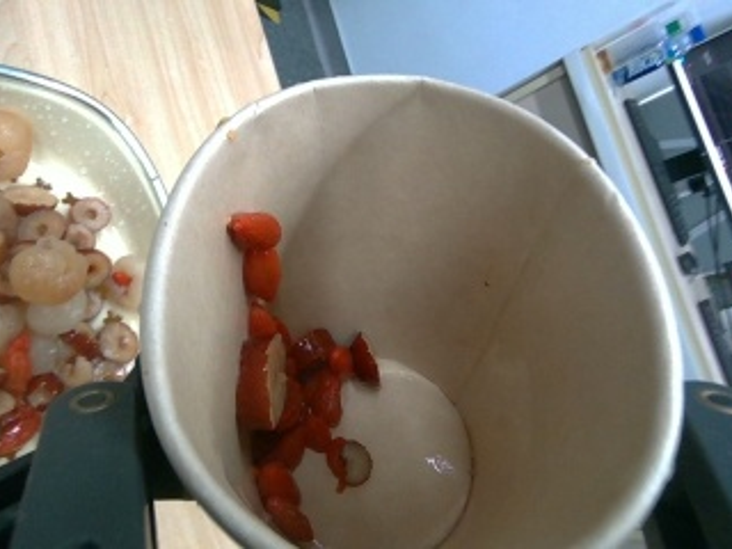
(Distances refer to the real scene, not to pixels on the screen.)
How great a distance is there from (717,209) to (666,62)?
490 mm

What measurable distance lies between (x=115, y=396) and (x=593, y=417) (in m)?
0.07

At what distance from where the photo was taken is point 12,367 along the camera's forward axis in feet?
0.49

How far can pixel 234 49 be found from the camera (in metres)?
0.45

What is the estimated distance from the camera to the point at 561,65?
4.232ft

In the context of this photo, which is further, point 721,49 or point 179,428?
point 721,49

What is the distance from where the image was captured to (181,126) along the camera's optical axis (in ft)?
1.23

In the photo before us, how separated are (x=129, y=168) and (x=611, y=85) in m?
1.41

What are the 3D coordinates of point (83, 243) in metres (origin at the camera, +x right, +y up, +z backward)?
(-0.103, 0.011, -0.174)

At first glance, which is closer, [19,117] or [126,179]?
[19,117]

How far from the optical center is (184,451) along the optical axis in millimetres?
58

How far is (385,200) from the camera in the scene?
117 mm

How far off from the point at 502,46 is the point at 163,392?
1.50 m

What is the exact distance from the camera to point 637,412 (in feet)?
0.23

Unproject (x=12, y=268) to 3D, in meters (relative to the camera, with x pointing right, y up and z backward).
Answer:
(-0.106, 0.002, -0.141)

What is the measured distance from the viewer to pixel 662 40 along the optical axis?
1.25 m

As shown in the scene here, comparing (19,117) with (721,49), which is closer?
(19,117)

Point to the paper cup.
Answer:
[399, 309]
